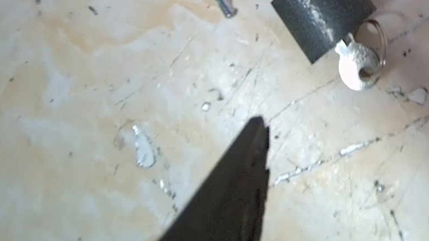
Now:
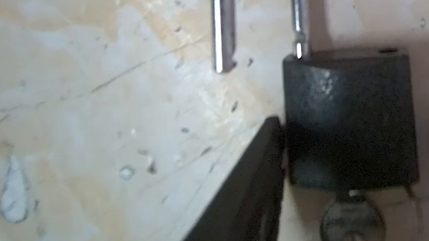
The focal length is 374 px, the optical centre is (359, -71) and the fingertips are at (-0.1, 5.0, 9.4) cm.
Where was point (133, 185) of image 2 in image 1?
[212, 112]
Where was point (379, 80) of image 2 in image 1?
out of view
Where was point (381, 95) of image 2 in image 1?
out of view
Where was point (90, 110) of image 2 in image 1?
[172, 78]
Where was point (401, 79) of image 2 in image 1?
out of view
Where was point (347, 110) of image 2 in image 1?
[313, 0]
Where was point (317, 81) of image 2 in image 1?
out of view
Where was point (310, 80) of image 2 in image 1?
out of view
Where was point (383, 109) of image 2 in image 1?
out of view
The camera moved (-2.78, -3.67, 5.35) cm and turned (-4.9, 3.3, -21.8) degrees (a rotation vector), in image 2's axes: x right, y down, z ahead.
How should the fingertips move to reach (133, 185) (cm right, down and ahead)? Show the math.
In image 1: (212, 112)
Lens distortion: small
With the camera's turn undone = (212, 112) rotated by (4.9, -3.3, 21.8) degrees = (140, 9)
Parallax in y = 9 - 185 = -176 px
Pixels from centre = 9 - (-71) = 80 px
Depth = (focal length * move down - pixels from centre * move ahead) / parallax = (374 * (-3.67) - 80 * 5.35) / (-176) = (-1372.58 - 428) / (-176) = -1800.58 / (-176) = 10.2 cm
Right of the camera: about -6.2 cm
Down from the camera: about 6.6 cm
From the fingertips = (right, down, depth) - fingertips = (-6.2, 6.6, 10.2) - (-0.1, 5.0, 9.4) = (-6.1, 1.6, 0.8) cm
If I closed now, would that point be between the fingertips? no
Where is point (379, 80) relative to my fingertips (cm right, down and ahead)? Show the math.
In image 1: out of view, so can't triangulate
Estimated depth: about 8.8 cm
Right of the camera: about 0.5 cm
Down from the camera: about 3.3 cm
From the fingertips = (right, down, depth) - fingertips = (0.5, 3.3, 8.8) - (-0.1, 5.0, 9.4) = (0.6, -1.7, -0.6) cm
If I closed now, would that point be between the fingertips? maybe
